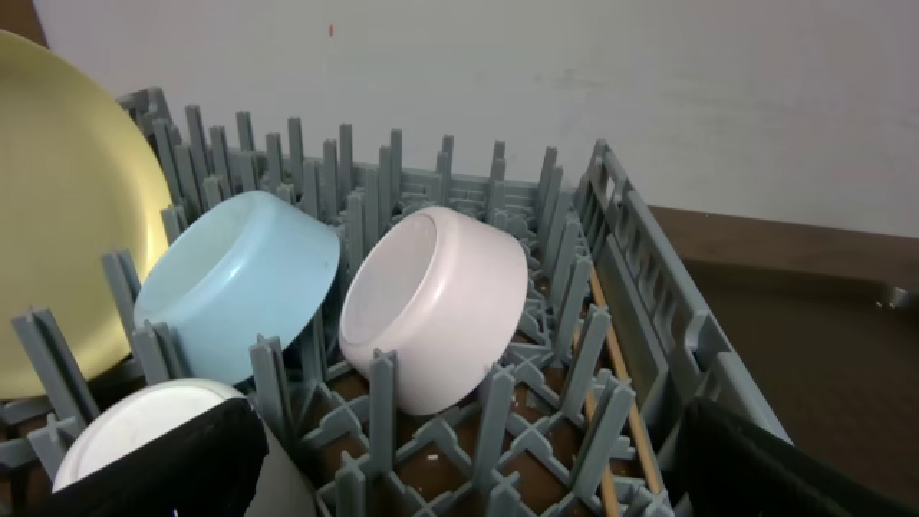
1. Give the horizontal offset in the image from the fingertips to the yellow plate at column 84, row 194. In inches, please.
Left by 9.2in
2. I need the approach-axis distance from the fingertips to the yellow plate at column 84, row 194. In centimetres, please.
20.2cm
